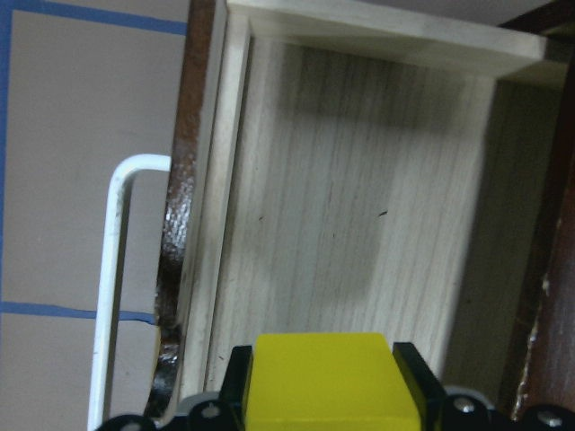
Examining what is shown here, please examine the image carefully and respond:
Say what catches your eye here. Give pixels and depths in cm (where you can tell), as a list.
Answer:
- bare drawer floor [341,224]: 23.2 cm
- block [327,382]: 13.4 cm
- white bar handle [111,268]

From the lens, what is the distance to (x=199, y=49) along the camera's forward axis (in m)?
0.151

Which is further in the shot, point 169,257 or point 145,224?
point 145,224

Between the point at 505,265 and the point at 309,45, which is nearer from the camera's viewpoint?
the point at 309,45

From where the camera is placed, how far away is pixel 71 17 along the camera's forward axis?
0.315 metres

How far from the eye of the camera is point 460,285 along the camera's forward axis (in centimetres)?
24.9

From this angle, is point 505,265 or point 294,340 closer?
point 294,340

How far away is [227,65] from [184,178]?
0.057 m

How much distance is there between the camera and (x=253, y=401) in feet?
0.413

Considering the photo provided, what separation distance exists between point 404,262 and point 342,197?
2.12 inches

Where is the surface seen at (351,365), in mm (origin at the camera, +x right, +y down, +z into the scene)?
(19, 51, 142)

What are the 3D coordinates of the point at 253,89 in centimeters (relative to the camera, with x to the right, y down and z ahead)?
(-2.1, -6.3, 21.2)

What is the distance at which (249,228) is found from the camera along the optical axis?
22.8 cm

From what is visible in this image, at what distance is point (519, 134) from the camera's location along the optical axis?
0.233 meters

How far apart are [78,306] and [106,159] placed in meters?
0.133

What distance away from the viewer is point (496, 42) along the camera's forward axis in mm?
184

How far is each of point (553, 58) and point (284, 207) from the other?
14.5 centimetres

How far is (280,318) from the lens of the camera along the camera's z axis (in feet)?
0.790
